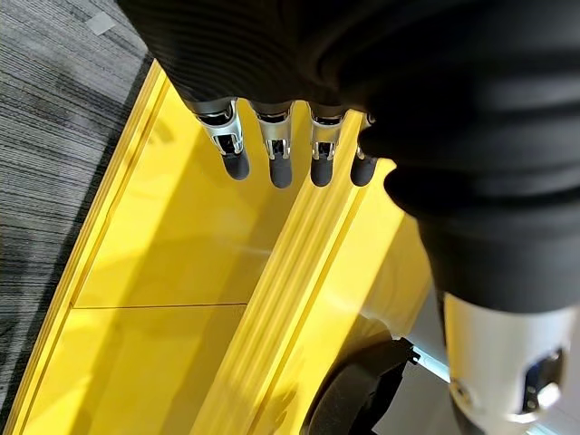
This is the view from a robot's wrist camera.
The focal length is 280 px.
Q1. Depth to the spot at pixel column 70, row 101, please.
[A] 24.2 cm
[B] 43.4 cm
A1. [B]

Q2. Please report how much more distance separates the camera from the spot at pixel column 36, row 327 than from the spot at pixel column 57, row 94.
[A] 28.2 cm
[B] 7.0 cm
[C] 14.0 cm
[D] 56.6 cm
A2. [B]

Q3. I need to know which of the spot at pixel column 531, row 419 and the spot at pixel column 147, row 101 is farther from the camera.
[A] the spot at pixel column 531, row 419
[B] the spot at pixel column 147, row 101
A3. [B]

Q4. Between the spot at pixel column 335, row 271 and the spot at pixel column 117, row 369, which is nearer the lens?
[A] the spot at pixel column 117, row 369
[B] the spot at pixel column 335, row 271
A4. [B]

